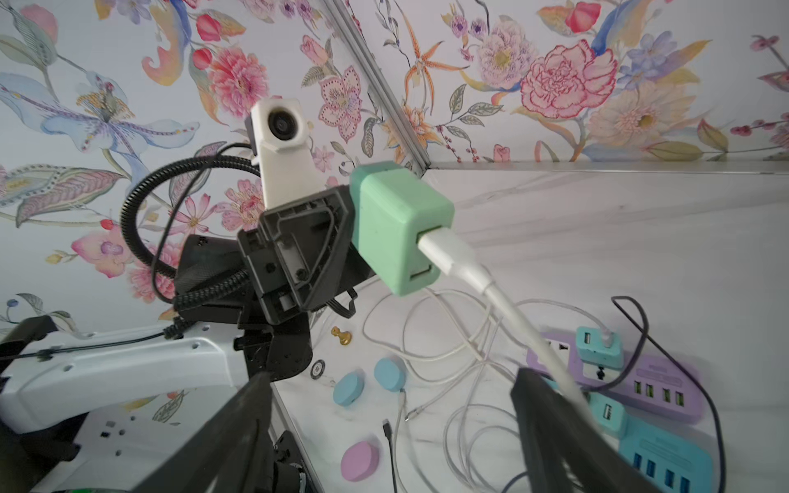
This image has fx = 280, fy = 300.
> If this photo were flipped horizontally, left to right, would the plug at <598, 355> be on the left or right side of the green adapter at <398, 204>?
left
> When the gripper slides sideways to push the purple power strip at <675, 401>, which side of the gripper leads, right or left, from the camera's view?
right
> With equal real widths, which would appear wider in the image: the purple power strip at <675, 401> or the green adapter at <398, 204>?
the green adapter
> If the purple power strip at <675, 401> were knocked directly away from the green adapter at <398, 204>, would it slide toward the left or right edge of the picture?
right
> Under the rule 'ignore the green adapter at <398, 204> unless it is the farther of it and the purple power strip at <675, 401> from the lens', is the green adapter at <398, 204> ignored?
yes
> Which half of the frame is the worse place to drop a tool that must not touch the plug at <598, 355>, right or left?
right
